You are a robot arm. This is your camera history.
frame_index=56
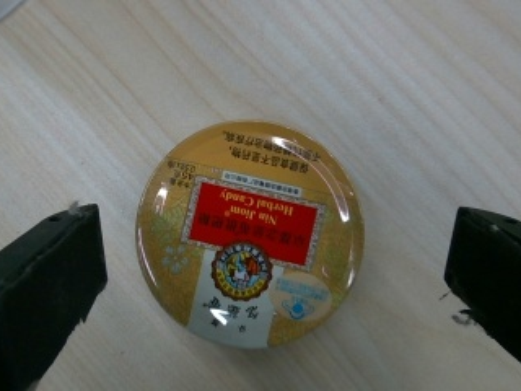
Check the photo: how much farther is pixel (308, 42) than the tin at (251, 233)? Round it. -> 2 centimetres.
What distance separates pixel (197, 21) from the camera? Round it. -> 13 centimetres.
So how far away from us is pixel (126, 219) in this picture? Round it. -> 13 centimetres.
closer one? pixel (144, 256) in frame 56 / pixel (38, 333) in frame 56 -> Pixel (38, 333) in frame 56.
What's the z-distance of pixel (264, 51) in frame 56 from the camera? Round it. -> 13 centimetres.
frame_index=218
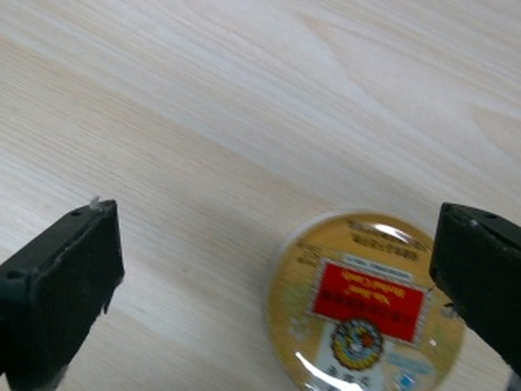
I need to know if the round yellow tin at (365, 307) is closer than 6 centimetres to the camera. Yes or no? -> No.
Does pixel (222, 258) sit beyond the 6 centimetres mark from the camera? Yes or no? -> Yes.
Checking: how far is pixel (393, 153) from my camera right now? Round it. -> 16 centimetres.
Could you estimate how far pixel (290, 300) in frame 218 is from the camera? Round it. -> 12 centimetres.
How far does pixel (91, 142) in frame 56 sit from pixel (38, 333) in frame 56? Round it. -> 8 centimetres.
